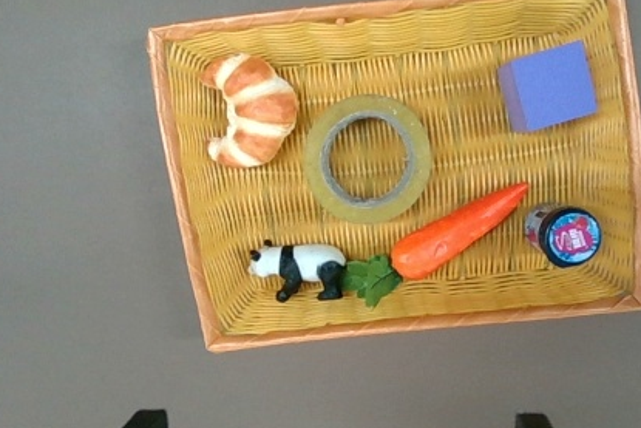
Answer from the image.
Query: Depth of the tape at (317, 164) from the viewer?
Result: 0.517 m
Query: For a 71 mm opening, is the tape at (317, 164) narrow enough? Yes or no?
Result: no
